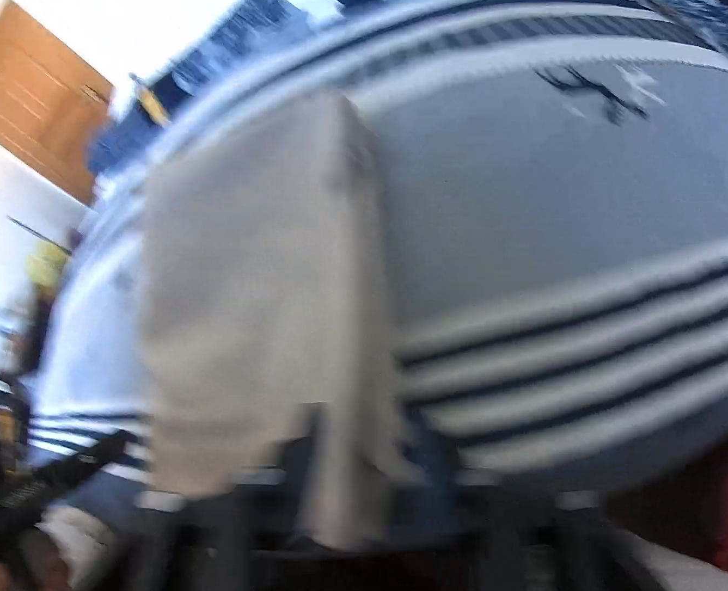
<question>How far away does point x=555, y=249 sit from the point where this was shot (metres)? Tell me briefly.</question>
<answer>Looks like 0.18 m.</answer>
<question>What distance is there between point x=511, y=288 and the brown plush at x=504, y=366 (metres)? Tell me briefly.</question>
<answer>I don't see the brown plush anywhere in the frame.</answer>
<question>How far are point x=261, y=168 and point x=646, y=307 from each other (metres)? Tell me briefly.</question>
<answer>Around 0.28 m.</answer>
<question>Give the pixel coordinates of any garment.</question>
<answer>x=252, y=288</answer>
